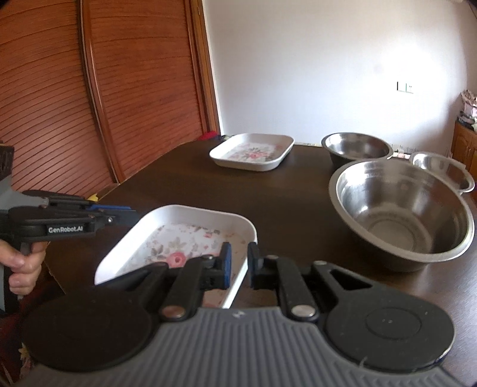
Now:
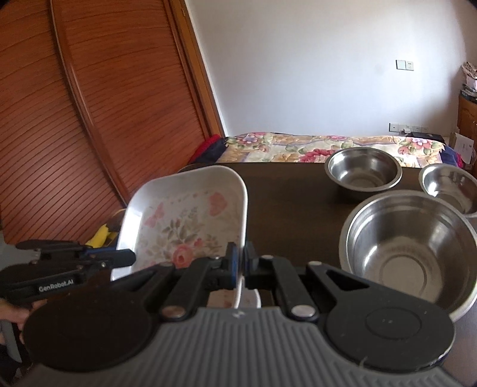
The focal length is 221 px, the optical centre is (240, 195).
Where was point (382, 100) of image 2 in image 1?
[380, 119]
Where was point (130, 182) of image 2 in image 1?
[126, 160]
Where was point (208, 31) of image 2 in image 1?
[220, 32]
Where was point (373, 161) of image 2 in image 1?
[367, 146]
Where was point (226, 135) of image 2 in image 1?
[222, 133]
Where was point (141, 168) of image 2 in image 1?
[138, 149]
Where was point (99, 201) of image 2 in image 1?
[92, 174]
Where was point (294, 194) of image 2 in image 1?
[292, 166]
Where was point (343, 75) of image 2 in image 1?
[345, 90]
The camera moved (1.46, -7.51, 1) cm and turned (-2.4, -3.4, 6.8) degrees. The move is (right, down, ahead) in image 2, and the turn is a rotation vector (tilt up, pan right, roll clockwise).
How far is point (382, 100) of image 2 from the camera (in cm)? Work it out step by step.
Same point in image 1: (380, 119)
Lens distortion: too large to triangulate
Depth ≈ 148.4 cm
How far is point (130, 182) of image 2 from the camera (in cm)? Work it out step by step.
Same point in image 1: (126, 160)
Lens distortion: too large to triangulate
Depth ≈ 89.5 cm
